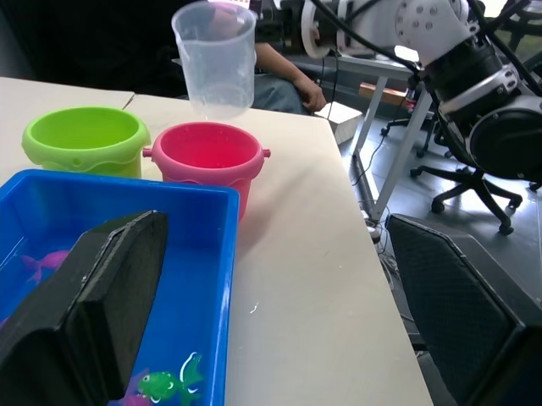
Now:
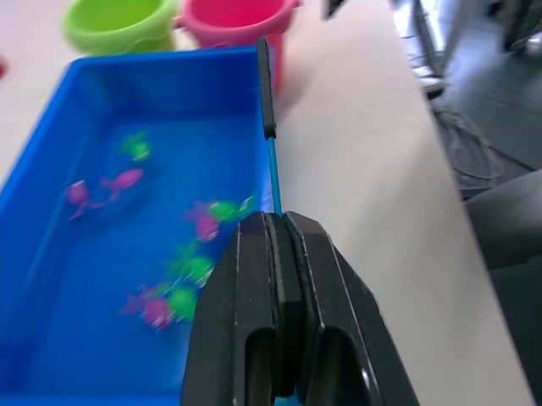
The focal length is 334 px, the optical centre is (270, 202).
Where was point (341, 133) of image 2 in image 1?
[298, 282]
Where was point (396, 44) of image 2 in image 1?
[349, 199]
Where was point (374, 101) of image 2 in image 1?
[330, 251]
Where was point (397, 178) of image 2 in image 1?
[355, 340]
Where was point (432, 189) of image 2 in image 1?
[391, 358]
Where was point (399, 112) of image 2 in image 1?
[354, 266]
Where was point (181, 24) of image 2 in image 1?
[151, 155]
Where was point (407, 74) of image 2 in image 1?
[362, 227]
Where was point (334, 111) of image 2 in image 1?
[292, 257]
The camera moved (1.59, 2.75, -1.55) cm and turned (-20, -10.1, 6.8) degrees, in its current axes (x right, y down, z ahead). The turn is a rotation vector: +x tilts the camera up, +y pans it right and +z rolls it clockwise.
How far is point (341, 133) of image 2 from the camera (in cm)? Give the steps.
Same point in image 1: (298, 282)
Lens distortion: small
With the camera's turn undone = (298, 282) rotated by (20, 10.1, -6.8) degrees = (361, 157)
Parallax in y = 157 - 133 = 24 px
Pixels from centre = 157 - 202 = -45 px
Depth = (focal length · move down - pixels from centre · move ahead) / parallax = (334 · 2.75 - (-45) · (-1.55)) / 24 = (918.5 - 69.75) / 24 = 848.75 / 24 = 35.4 cm
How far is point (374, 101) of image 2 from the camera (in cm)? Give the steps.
Same point in image 1: (330, 251)
Lens distortion: small
With the camera's turn undone = (330, 251) rotated by (20, 10.1, -6.8) degrees = (394, 121)
Parallax in x = 394 - 374 = 20 px
Pixels from centre = 394 - 270 = 124 px
Depth = (focal length · move right - pixels from centre · move ahead) / parallax = (334 · 1.59 - 124 · (-1.55)) / 20 = (531.06 - (-192.2)) / 20 = 723.26 / 20 = 36.2 cm
